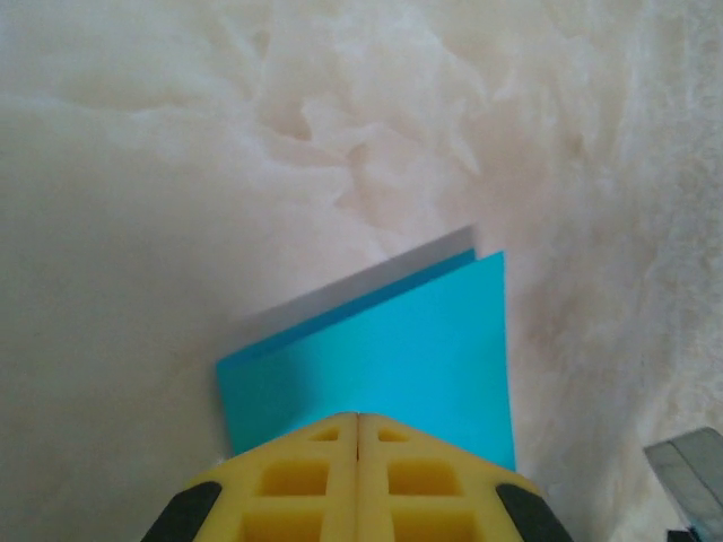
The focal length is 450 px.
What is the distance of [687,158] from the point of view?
31.7cm

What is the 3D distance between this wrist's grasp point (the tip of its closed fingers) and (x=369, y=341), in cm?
3.3

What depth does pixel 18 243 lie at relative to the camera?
0.236 feet

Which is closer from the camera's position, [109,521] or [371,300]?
[109,521]

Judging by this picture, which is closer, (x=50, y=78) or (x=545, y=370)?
(x=50, y=78)

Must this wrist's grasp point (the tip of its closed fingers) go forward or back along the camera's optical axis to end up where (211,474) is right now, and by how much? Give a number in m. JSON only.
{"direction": "back", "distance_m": 0.027}

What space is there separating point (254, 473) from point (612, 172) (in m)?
0.236

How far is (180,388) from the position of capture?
0.089 metres

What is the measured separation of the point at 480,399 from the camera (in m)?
0.157

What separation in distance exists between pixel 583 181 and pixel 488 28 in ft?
0.294

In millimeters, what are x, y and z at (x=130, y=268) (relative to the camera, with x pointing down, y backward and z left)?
(-1, -83, 42)

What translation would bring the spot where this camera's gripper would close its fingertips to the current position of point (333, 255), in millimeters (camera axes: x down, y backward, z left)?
(-39, -19, 6)

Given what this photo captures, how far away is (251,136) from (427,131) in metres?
0.060

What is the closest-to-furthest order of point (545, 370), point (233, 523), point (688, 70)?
point (233, 523), point (545, 370), point (688, 70)

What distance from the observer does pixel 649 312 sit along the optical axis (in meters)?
0.268

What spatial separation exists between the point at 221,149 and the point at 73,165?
0.028 meters

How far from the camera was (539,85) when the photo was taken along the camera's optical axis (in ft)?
0.586

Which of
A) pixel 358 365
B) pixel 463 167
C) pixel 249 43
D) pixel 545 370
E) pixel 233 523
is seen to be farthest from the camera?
pixel 545 370

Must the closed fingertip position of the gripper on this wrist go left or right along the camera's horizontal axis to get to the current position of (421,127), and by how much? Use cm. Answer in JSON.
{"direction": "right", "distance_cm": 2.0}

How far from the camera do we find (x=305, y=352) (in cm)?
10.8

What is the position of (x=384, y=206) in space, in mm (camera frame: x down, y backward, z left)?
(-19, -124, -9)

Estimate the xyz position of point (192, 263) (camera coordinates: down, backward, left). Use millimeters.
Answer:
(-2, -90, 33)

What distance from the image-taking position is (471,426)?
0.504ft

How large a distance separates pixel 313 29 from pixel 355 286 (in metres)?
0.065

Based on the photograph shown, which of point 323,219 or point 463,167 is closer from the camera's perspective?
point 323,219

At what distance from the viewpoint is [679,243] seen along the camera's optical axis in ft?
1.010

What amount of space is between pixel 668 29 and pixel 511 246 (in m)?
0.236
